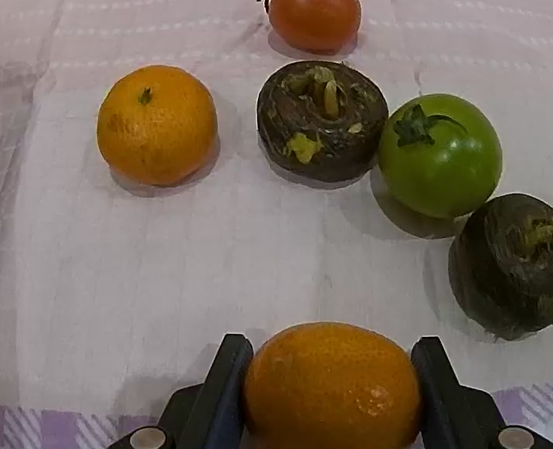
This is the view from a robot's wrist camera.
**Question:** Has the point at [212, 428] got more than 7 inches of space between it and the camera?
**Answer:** No.

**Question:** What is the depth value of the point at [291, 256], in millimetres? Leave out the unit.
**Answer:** 141

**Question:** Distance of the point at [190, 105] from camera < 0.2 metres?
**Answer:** Yes.

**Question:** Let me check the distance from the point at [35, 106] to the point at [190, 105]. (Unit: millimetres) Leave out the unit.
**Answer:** 80

